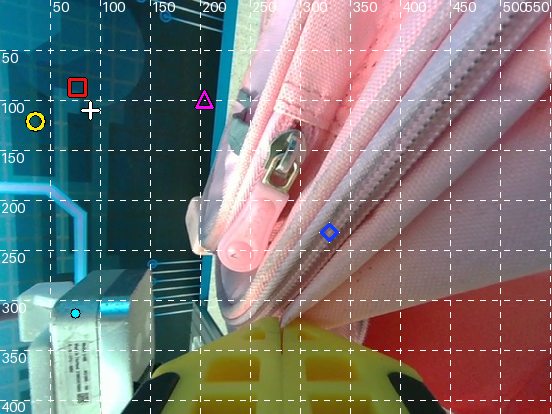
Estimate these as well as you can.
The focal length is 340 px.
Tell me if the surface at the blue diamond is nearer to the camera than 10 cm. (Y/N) Y
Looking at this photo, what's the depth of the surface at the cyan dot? approximately 10.8 cm
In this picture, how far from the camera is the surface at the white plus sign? approximately 52.5 cm
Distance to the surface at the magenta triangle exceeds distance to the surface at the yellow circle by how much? approximately 11.2 cm
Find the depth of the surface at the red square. approximately 50.9 cm
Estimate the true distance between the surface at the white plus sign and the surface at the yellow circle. approximately 7.5 cm
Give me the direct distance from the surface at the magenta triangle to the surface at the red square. approximately 20.0 cm
